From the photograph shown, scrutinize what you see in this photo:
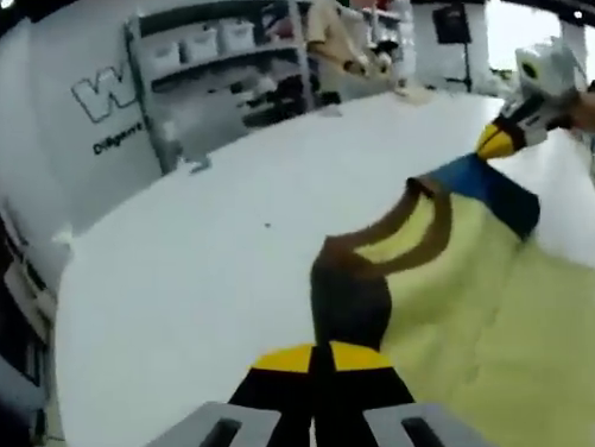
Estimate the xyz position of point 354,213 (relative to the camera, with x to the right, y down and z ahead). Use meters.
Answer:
(0.092, -0.017, 0.401)

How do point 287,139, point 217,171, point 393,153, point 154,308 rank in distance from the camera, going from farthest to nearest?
1. point 287,139
2. point 217,171
3. point 393,153
4. point 154,308

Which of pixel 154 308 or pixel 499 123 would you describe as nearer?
pixel 499 123

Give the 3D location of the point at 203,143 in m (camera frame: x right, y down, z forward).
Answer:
(-0.645, -0.546, 1.587)

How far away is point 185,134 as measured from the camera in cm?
151.8

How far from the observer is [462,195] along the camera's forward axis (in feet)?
0.692

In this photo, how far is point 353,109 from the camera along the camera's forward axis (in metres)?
1.101

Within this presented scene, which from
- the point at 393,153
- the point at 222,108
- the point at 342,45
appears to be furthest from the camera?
the point at 222,108

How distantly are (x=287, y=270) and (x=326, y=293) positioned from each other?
0.606ft

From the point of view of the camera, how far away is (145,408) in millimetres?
185

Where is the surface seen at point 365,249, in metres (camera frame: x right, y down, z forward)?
(0.049, 0.018, 0.177)

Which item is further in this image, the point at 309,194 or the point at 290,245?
the point at 309,194

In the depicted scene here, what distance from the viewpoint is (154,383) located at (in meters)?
0.213

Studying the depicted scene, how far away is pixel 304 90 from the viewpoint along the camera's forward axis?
2294mm

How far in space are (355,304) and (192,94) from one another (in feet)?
8.828

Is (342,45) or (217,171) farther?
(342,45)

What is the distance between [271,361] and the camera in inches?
3.48

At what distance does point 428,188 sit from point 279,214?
27.5 centimetres

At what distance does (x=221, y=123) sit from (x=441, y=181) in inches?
66.66

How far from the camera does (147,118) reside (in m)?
1.973

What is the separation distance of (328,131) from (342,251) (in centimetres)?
74.1

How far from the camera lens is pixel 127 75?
1.662 meters

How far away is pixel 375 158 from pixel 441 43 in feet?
6.917
